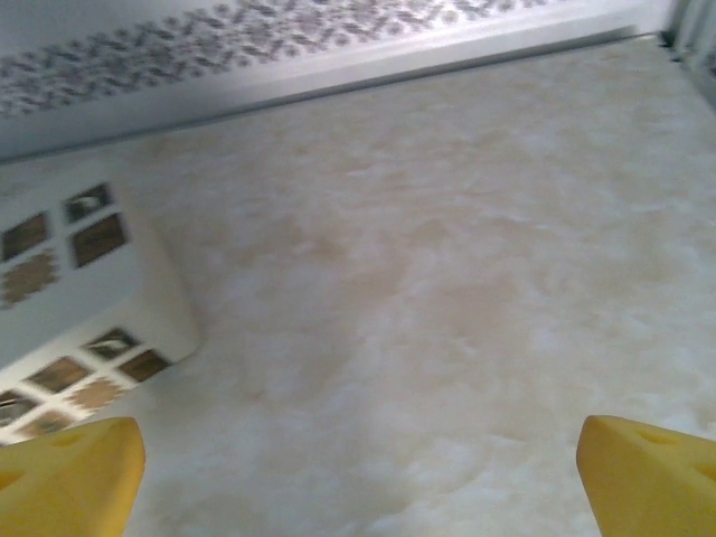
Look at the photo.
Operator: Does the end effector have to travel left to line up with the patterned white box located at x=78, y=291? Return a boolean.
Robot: True
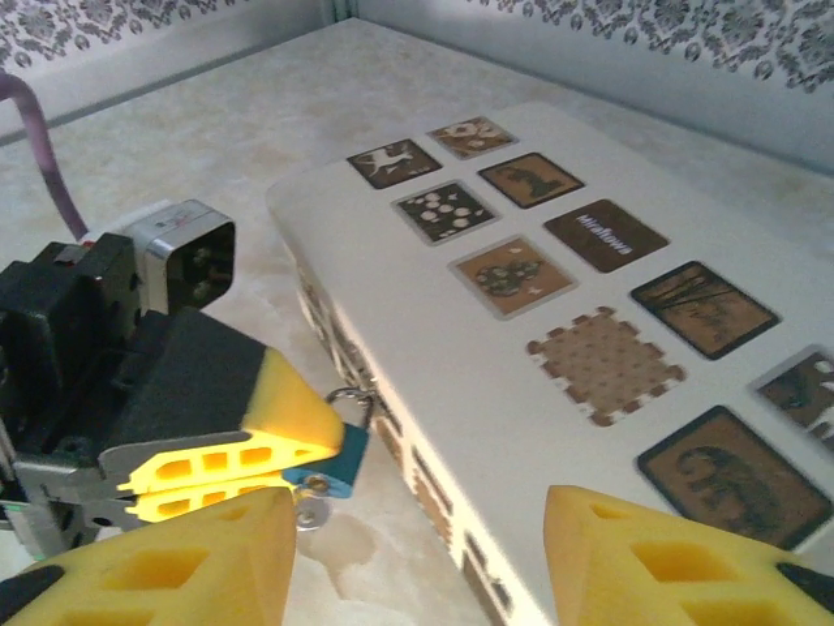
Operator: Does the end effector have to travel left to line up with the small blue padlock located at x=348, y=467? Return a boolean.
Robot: True
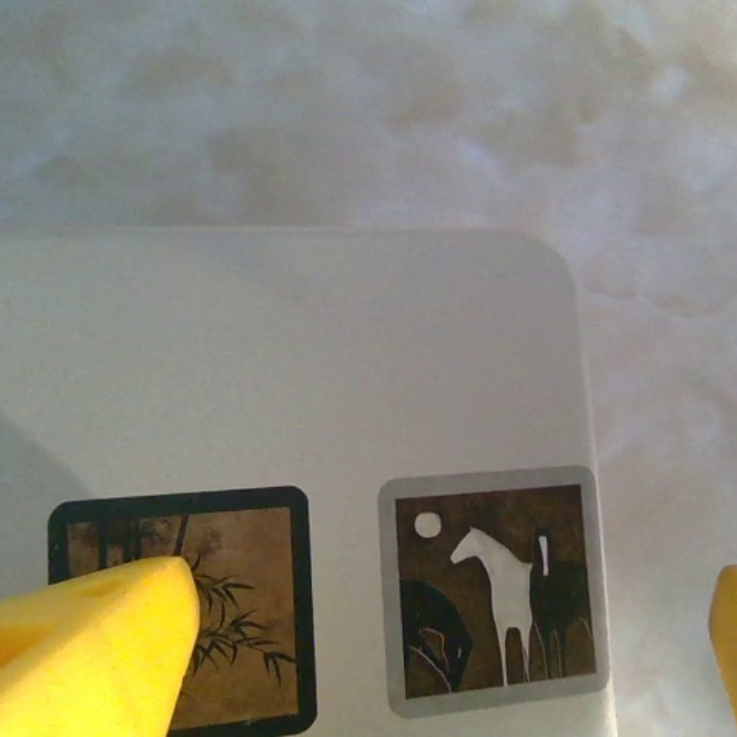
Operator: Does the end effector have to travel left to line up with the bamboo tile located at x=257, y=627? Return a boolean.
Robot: True
